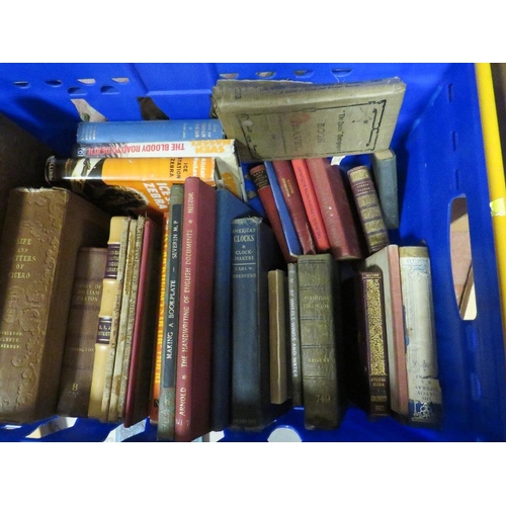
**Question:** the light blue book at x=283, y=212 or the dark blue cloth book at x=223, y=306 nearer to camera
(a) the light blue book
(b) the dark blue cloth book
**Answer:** b

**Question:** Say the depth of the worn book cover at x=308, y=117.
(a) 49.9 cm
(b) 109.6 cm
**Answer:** a

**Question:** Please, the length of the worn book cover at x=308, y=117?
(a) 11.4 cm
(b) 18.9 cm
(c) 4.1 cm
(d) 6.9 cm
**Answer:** b

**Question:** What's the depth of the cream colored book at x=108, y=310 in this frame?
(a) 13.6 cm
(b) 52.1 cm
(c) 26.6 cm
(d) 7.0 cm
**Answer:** b

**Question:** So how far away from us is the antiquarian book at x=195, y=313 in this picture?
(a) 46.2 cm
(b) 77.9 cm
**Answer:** a

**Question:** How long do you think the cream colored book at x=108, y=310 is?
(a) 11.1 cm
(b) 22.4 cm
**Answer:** b

